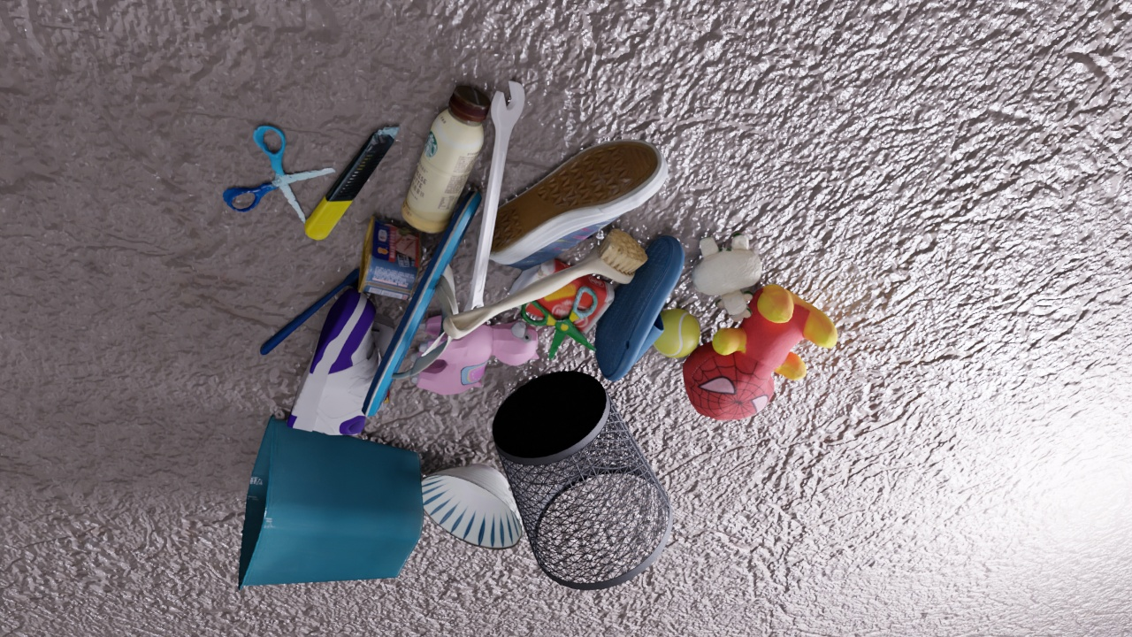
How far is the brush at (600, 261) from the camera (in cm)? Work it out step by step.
Edges: (444, 316), (647, 254)
Real size across the view ~ 24.3 cm
Size in pixels = sqrt((647 - 444)**2 + (316 - 254)**2) = 212 px
Focal length ~ 810 px
Depth = focal length * real size / size in pixels = 810 * 24.3 / 212 = 92.8 cm
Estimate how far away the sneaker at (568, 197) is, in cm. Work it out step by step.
Edges: (490, 259), (661, 153)
Real size across the view ~ 23.0 cm
Size in pixels = sqrt((661 - 490)**2 + (259 - 153)**2) = 201 px
Depth = focal length * real size / size in pixels = 810 * 23.0 / 201 = 92.7 cm
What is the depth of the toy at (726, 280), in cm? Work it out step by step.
Edges: (738, 233), (737, 317)
Real size across the view ~ 10.4 cm
Size in pixels = sqrt((738 - 737)**2 + (317 - 233)**2) = 84 px
Depth = focal length * real size / size in pixels = 810 * 10.4 / 84 = 100.3 cm
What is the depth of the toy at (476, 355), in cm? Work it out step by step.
Edges: (420, 348), (538, 357)
Real size across the view ~ 15.4 cm
Size in pixels = sqrt((538 - 420)**2 + (357 - 348)**2) = 118 px
Depth = focal length * real size / size in pixels = 810 * 15.4 / 118 = 105.7 cm
